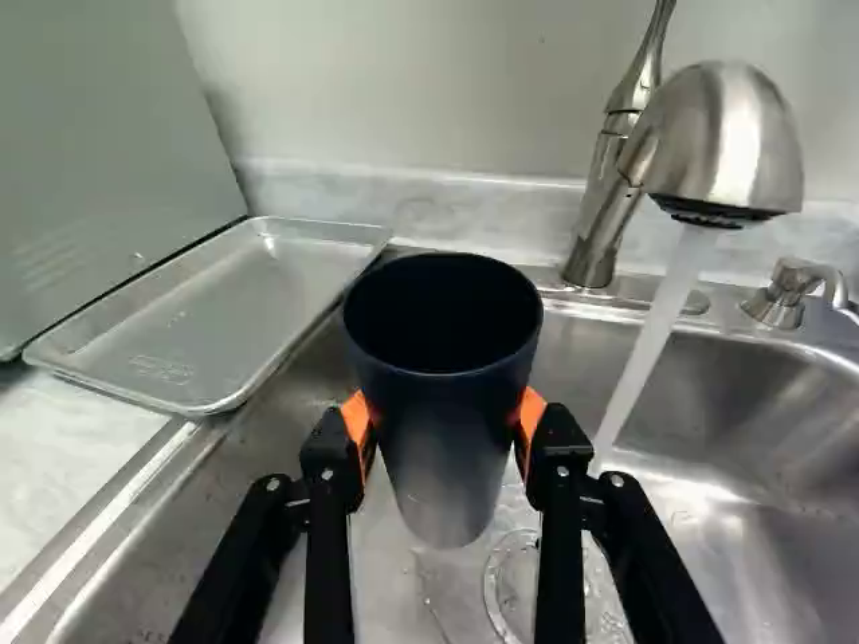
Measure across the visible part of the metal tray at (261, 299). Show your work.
Actual size ≈ 33.9 cm
Opposite edges: (102, 390), (386, 229)
Apparent size = √((386 − 102)² + (390 − 229)²) = 326 px
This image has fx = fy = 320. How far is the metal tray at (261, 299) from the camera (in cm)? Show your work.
Depth = focal length × actual size / apparent size = 320 × 33.9 / 326 = 33.3 cm
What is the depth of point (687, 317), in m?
0.336
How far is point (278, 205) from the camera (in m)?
0.502
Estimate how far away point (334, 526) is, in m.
0.105
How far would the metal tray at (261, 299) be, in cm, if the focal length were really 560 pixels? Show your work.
Depth = focal length × actual size / apparent size = 560 × 33.9 / 326 = 58.2 cm
